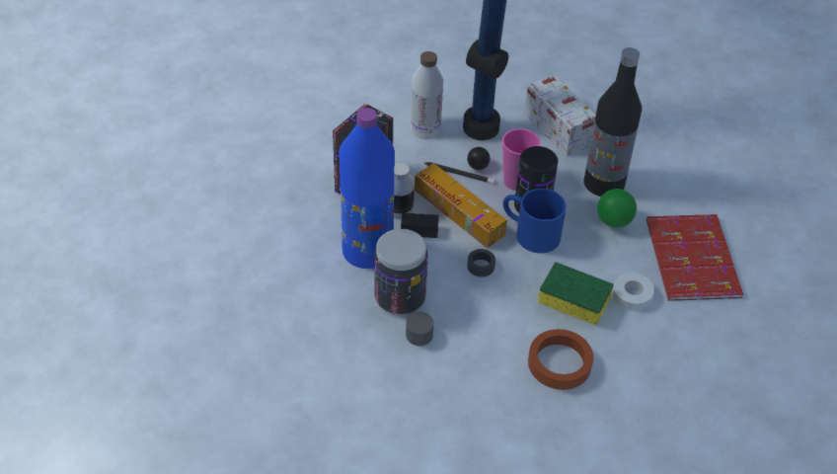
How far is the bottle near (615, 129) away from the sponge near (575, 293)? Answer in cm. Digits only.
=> 30
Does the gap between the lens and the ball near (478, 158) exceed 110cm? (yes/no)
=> Yes
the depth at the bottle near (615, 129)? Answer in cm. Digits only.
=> 200
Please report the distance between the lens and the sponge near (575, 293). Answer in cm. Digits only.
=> 192
